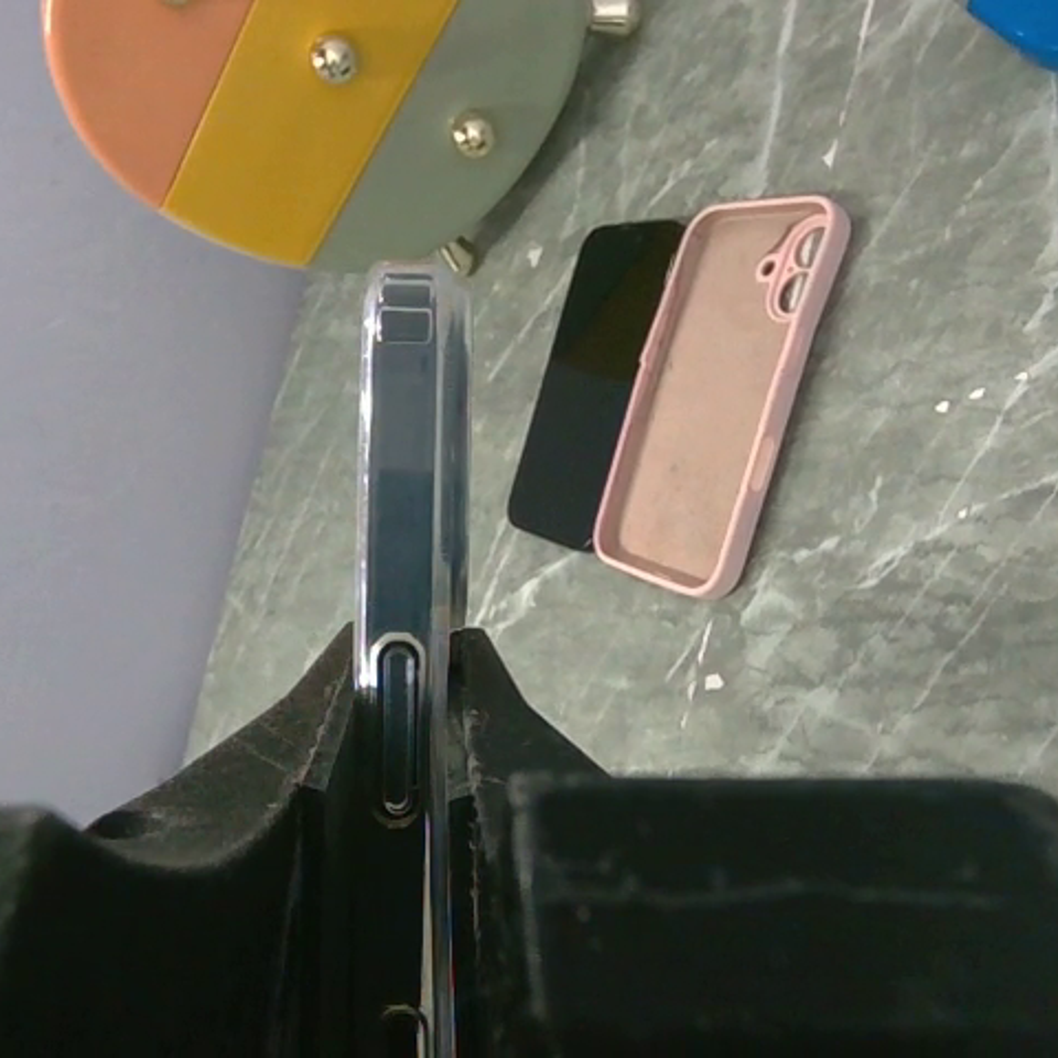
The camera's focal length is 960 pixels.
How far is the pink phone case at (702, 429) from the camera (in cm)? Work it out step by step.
Real span: about 15.4 cm
Endpoints: (654, 582), (776, 198)
Span in pixels = sqrt((776 - 654)^2 + (582 - 198)^2) = 403 px
Depth = focal length * real span / span in pixels = 960 * 15.4 / 403 = 36.7 cm
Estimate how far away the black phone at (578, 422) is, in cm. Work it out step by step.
Real span: about 14.7 cm
Endpoints: (545, 538), (636, 223)
Span in pixels = sqrt((636 - 545)^2 + (538 - 223)^2) = 328 px
Depth = focal length * real span / span in pixels = 960 * 14.7 / 328 = 43.0 cm
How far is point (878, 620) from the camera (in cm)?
29.9
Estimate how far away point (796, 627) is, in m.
0.323
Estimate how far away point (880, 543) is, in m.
0.304
